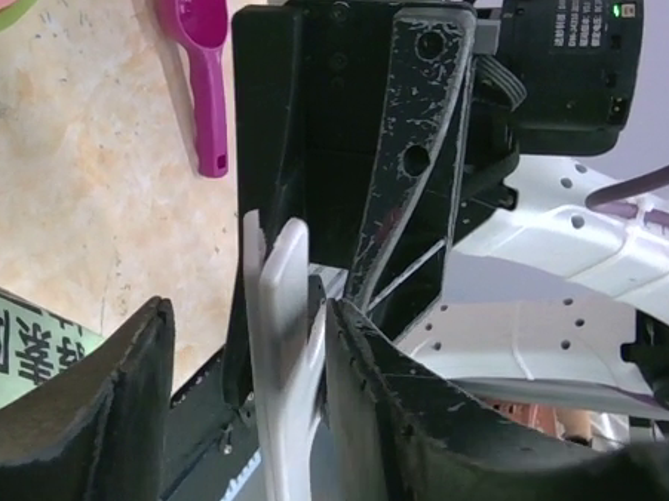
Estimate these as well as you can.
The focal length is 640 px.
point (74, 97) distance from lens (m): 0.443
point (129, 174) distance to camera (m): 0.493
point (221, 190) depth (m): 0.602
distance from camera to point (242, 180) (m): 0.202
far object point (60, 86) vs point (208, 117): point (208, 117)
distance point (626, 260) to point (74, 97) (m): 0.371
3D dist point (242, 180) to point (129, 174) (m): 0.323
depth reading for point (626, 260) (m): 0.366
